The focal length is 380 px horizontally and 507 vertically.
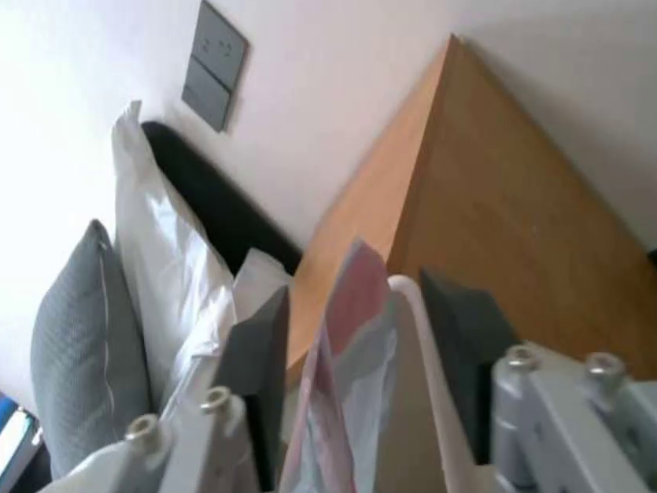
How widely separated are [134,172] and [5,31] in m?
0.393

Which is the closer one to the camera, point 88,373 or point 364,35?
point 364,35

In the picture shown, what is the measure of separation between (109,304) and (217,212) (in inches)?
9.30

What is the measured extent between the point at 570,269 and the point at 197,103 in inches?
25.26

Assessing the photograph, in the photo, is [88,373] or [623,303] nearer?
[623,303]

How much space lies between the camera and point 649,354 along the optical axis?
1.439ft

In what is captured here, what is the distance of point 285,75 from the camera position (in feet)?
2.047

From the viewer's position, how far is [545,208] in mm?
437

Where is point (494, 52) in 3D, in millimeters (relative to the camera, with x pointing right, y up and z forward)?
(212, 186, 481)

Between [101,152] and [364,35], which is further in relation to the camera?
[101,152]

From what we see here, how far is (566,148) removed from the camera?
0.507m

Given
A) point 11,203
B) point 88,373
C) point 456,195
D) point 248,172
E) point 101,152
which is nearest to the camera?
point 456,195

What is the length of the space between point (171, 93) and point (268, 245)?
295mm

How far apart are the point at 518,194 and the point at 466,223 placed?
10.9 centimetres

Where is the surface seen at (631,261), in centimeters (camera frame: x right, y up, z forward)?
(40.8, -1.5, 50.4)

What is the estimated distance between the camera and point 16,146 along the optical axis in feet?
3.458

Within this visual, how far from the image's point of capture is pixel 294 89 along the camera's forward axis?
632mm

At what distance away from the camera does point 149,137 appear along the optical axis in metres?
0.786

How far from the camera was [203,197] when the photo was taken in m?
0.792

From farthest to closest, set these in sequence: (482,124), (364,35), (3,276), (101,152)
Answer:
(3,276)
(101,152)
(364,35)
(482,124)

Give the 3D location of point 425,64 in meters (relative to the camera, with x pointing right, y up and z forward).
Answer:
(0.134, 0.189, 0.526)

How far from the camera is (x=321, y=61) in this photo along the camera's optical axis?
58.7 centimetres

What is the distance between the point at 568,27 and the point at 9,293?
1.757m
